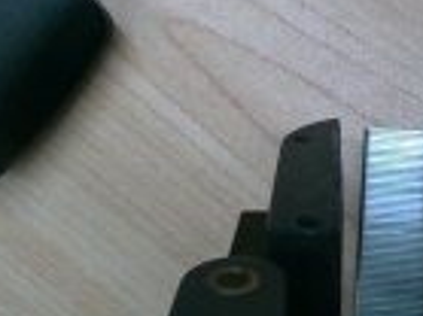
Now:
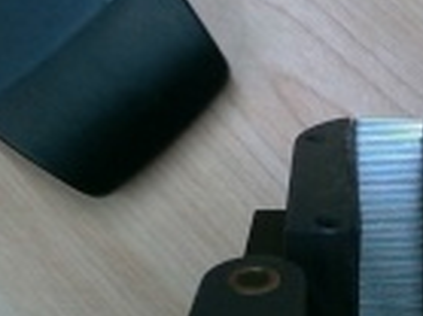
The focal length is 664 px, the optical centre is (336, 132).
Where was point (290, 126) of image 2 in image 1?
[192, 74]
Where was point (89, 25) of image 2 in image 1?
out of view
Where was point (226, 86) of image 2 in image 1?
[113, 40]
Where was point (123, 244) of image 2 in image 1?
[25, 229]
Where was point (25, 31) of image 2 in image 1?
out of view
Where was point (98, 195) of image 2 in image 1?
out of view
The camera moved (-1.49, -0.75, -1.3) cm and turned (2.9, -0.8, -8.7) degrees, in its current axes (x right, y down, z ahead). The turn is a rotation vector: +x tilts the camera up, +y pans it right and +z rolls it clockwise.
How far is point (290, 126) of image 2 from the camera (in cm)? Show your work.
Same point in image 1: (192, 74)
Lens distortion: small
Corrected for the turn = (192, 74) rotated by (-2.9, 0.8, 8.7) degrees = (210, 87)
Parallax in x = 210 - 290 = -80 px
Pixels from centre = 210 - 336 = -126 px
Depth = (focal length * move right - pixels from centre * move ahead) / parallax = (664 * (-1.49) - (-126) * (-1.3)) / (-80) = (-989.36 - 163.8) / (-80) = -1153.16 / (-80) = 14.4 cm
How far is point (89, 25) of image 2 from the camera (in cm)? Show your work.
Same point in image 1: out of view, so can't triangulate
Depth by eye ≈ 13.1 cm
